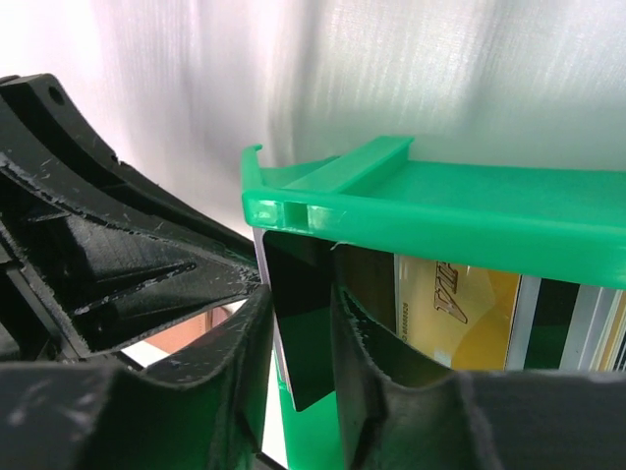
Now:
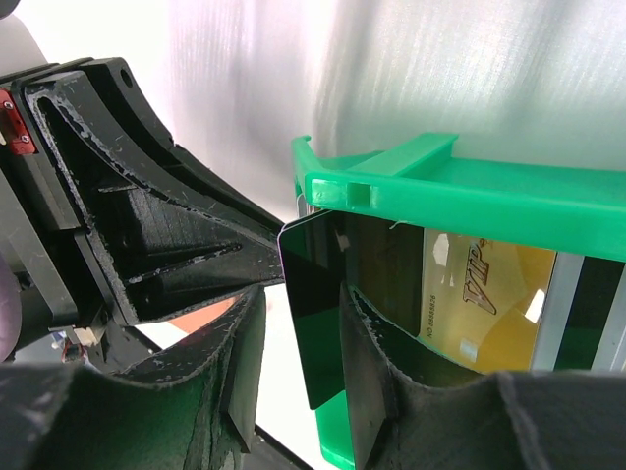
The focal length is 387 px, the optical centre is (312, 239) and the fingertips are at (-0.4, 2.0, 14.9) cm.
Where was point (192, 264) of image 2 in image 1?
[143, 288]
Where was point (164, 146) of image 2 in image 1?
[104, 165]
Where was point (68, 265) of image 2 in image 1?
[3, 303]
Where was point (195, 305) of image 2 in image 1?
[151, 330]
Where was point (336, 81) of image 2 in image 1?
[289, 86]
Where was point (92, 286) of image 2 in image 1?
[34, 321]
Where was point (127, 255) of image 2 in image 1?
[71, 284]
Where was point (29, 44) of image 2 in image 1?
out of view
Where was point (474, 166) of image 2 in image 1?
[431, 171]
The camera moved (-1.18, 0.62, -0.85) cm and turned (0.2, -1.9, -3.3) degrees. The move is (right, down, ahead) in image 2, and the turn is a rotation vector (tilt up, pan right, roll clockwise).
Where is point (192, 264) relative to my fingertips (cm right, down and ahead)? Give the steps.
Match in image 1: (143, 288)
Lens distortion: small
With the camera's turn undone = (143, 288) rotated by (-0.2, 1.9, 3.3) degrees = (155, 279)
Shift in x = 155 - 192 = -37 px
Pixels from centre = 155 - 312 = -157 px
Depth = (focal length × move right - pixels from centre × move ahead) / shift = (387 × (-1.18) - (-157) × (-0.85)) / (-37) = (-456.66 - 133.45) / (-37) = -590.11 / (-37) = 15.9 cm
Right of the camera = (x - centre x) × depth / focal length = (192 - 312) × 15.9 / 387 = -4.9 cm
Down from the camera = (y - centre y) × depth / focal length = (264 - 239) × 15.9 / 387 = 1.0 cm
From the fingertips = (right, down, depth) - fingertips = (-4.9, 1.0, 15.9) - (-0.4, 2.0, 14.9) = (-4.5, -1.0, 1.0) cm
Between the fingers? maybe
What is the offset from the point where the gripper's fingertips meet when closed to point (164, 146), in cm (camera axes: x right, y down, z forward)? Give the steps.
Match in image 1: (104, 165)
Lens distortion: small
With the camera's turn undone = (104, 165) rotated by (-0.2, 1.9, 3.3) degrees = (125, 156)
Shift in x = 125 - 164 = -39 px
Pixels from centre = 125 - 312 = -187 px
Depth = (focal length × move right - pixels from centre × move ahead) / shift = (387 × (-1.18) - (-187) × (-0.85)) / (-39) = (-456.66 - 158.95) / (-39) = -615.61 / (-39) = 15.8 cm
Right of the camera = (x - centre x) × depth / focal length = (164 - 312) × 15.8 / 387 = -6.0 cm
Down from the camera = (y - centre y) × depth / focal length = (146 - 239) × 15.8 / 387 = -3.8 cm
From the fingertips = (right, down, depth) - fingertips = (-6.0, -3.8, 15.8) - (-0.4, 2.0, 14.9) = (-5.6, -5.8, 0.9) cm
Between the fingers? no
